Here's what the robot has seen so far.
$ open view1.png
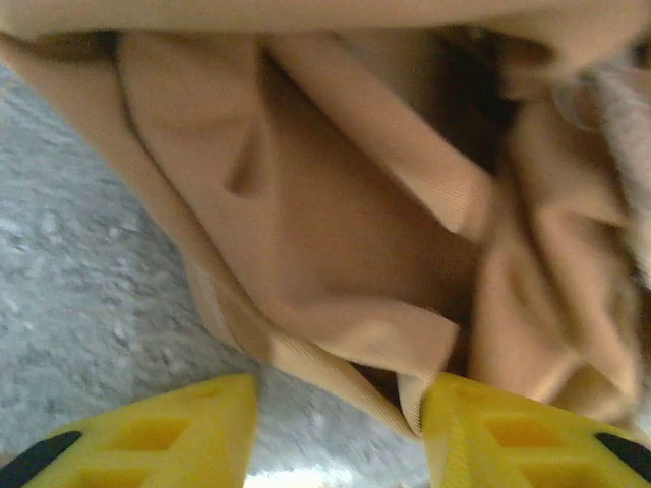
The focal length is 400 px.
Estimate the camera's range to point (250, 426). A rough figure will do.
8 centimetres
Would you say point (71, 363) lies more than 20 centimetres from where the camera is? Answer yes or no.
No
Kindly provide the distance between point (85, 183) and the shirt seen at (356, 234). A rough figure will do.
5 centimetres
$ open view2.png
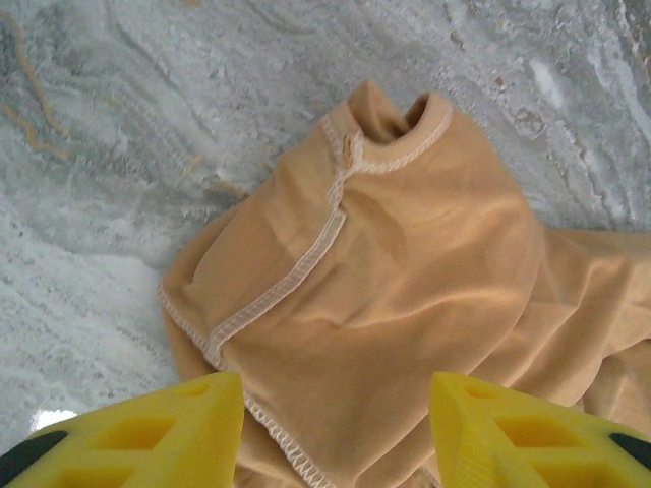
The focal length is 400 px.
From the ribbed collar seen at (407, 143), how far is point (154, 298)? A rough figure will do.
12 centimetres
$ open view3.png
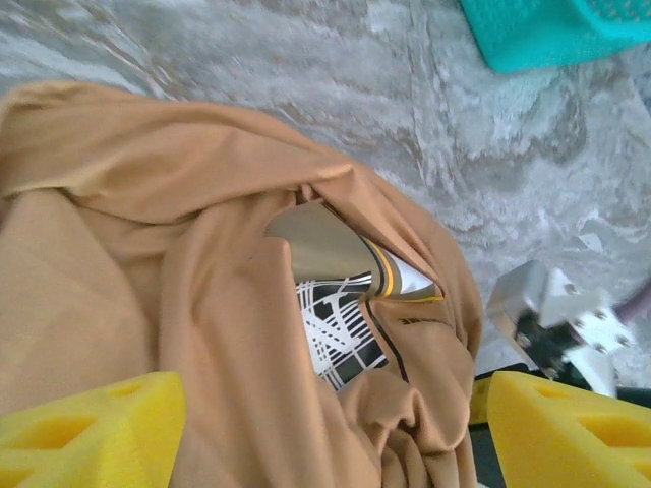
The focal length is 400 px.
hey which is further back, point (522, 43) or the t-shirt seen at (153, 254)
Point (522, 43)
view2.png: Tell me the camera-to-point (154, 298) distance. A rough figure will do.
17 centimetres
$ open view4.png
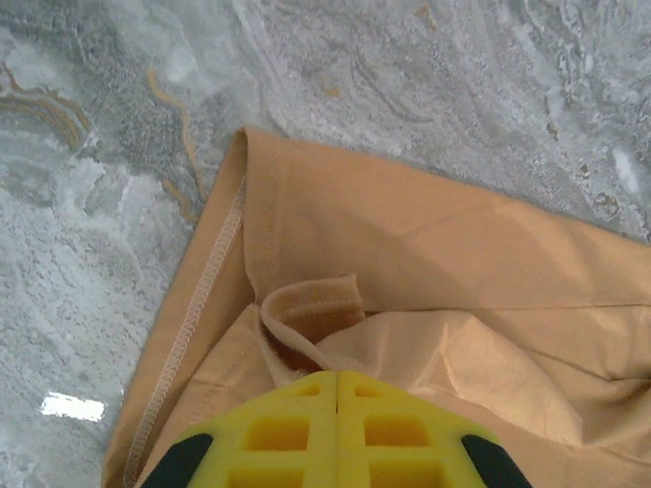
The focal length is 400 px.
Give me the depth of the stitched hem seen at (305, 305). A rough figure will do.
18 centimetres
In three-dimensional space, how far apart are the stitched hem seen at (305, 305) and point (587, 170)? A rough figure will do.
19 centimetres
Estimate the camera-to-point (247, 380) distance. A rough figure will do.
18 centimetres
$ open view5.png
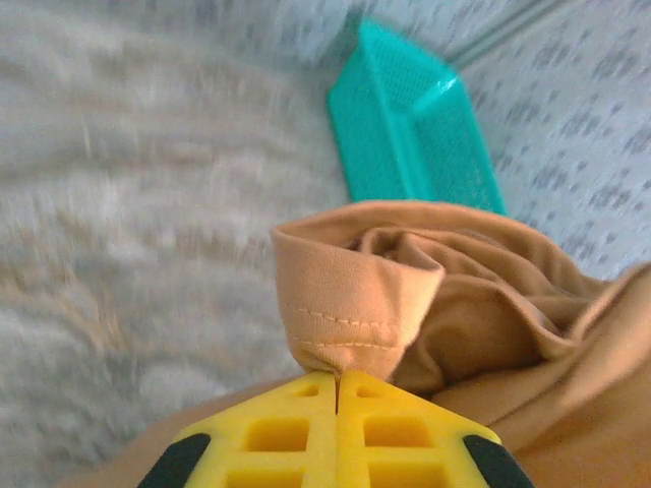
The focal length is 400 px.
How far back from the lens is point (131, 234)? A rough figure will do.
32 centimetres
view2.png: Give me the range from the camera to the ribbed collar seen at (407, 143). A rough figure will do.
13 centimetres
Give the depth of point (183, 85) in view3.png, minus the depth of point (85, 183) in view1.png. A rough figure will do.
18 centimetres
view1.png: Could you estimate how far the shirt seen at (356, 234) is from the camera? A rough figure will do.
8 centimetres
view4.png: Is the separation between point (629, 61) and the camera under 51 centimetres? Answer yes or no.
Yes
